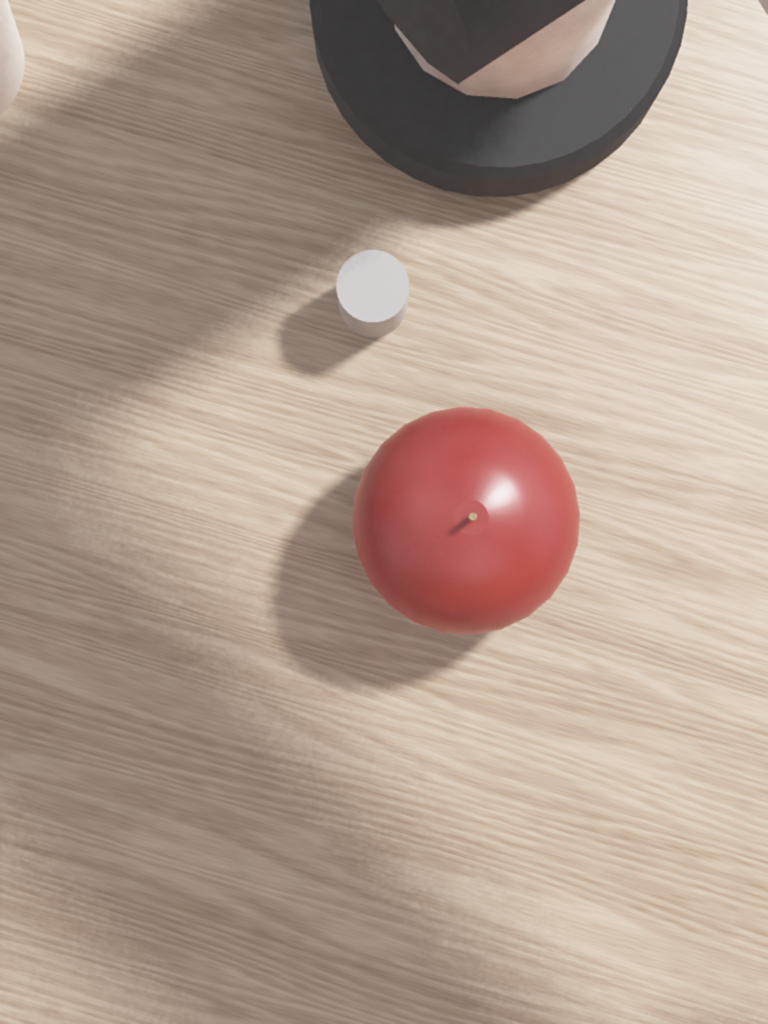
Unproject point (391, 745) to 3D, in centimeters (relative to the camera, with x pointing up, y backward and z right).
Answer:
(-9.2, -62.4, 0.3)

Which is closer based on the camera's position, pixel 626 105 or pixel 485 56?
pixel 485 56

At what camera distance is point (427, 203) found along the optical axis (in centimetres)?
63.2

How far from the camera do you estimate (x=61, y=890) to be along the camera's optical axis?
2.041 feet

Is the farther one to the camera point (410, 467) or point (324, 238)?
point (324, 238)

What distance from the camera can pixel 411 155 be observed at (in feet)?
1.971

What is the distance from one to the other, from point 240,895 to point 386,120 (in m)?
0.303

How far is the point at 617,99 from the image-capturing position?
0.598m

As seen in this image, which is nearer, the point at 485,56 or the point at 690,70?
the point at 485,56

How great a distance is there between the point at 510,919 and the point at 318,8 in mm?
357

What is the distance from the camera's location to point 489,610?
56.3cm

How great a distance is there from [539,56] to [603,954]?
0.339 metres

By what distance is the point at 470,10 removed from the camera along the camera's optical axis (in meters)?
0.424

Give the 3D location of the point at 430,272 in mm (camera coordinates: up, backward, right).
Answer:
(95, -631, 18)

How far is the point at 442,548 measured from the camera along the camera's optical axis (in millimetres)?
552

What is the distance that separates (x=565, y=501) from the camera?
22.32 inches

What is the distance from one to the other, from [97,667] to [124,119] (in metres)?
0.217

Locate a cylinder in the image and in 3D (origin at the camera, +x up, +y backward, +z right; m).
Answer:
[373,293], at (0.081, -0.592, -0.004)
